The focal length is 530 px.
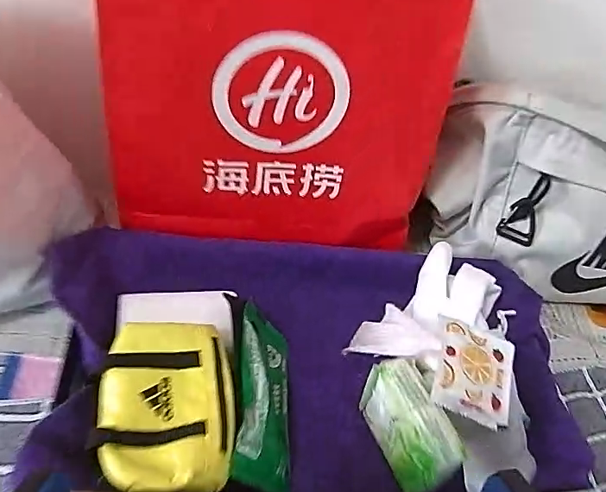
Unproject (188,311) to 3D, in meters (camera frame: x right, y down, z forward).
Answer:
(-0.075, 0.042, 0.342)

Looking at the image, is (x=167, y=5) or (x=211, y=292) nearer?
(x=167, y=5)

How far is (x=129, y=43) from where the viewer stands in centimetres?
29.2

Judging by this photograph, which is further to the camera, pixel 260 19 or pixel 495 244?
pixel 495 244

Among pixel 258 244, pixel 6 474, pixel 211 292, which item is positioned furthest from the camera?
pixel 258 244

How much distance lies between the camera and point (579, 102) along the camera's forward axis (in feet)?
1.593

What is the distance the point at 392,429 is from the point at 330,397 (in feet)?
0.179

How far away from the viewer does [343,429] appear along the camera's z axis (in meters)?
0.327

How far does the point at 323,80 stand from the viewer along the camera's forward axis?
0.322m

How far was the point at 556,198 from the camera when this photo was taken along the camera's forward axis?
0.397 m

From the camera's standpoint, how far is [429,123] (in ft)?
1.156

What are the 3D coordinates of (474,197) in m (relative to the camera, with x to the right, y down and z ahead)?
(0.140, -0.043, 0.419)

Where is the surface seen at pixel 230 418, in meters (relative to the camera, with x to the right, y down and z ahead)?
(-0.040, 0.093, 0.277)

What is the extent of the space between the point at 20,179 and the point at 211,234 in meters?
0.150

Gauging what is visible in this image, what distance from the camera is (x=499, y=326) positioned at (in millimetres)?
369

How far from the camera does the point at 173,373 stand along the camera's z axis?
0.944ft

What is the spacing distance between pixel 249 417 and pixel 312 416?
59mm

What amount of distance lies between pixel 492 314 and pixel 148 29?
310 millimetres

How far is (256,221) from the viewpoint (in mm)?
393

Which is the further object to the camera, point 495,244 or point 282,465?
point 495,244

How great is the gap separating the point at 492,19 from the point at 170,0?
0.292m

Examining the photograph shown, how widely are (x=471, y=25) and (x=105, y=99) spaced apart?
31.3cm

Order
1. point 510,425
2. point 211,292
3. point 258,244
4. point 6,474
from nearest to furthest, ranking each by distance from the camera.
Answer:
1. point 6,474
2. point 510,425
3. point 211,292
4. point 258,244
